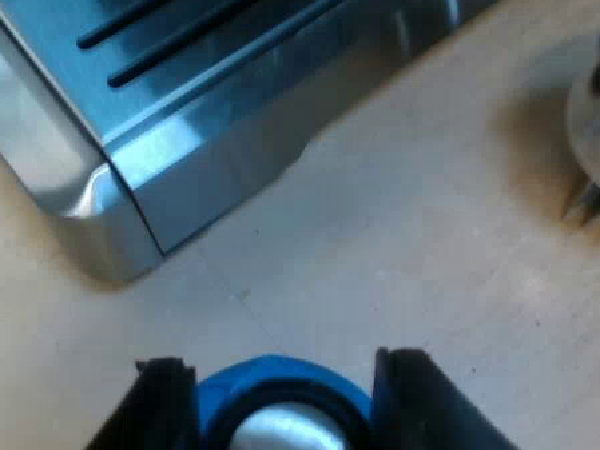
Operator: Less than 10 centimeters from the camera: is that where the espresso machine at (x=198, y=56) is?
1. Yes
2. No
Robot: 2
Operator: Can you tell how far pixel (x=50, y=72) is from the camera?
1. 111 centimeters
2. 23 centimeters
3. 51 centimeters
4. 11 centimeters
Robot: 2
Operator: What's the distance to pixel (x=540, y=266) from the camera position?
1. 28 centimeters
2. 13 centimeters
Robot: 1
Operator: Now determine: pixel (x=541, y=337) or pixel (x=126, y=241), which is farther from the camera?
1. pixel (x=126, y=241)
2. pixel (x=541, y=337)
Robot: 2
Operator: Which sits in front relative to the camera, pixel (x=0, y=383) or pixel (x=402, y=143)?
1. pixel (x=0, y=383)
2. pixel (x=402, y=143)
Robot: 1
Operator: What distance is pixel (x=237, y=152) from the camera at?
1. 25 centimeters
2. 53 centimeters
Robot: 1
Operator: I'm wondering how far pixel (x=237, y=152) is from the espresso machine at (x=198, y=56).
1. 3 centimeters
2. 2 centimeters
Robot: 1
